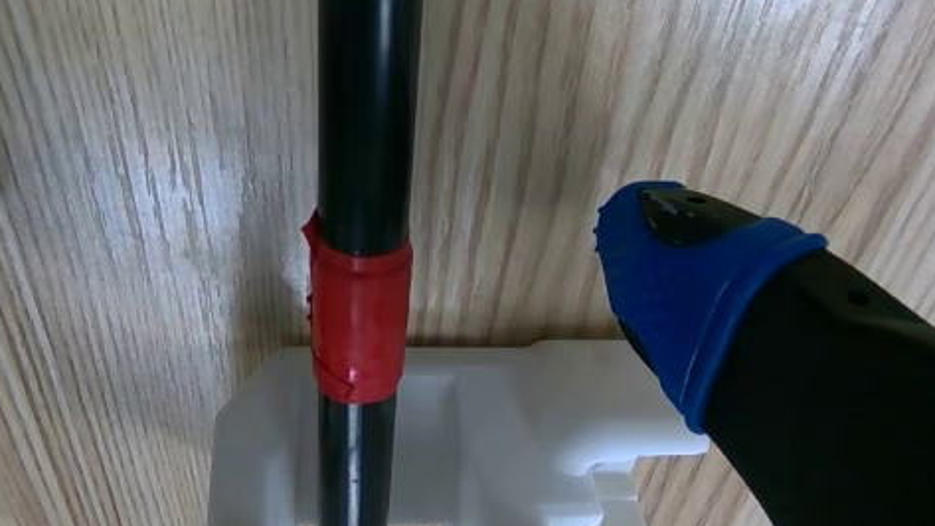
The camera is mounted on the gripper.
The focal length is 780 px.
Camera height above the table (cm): 10.2
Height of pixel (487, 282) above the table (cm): 0.0
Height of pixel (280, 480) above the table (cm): 2.5
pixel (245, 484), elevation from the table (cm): 2.7
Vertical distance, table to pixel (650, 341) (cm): 3.4
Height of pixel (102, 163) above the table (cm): 0.0
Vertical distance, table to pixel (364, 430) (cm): 3.2
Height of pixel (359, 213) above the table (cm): 2.8
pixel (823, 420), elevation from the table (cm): 5.6
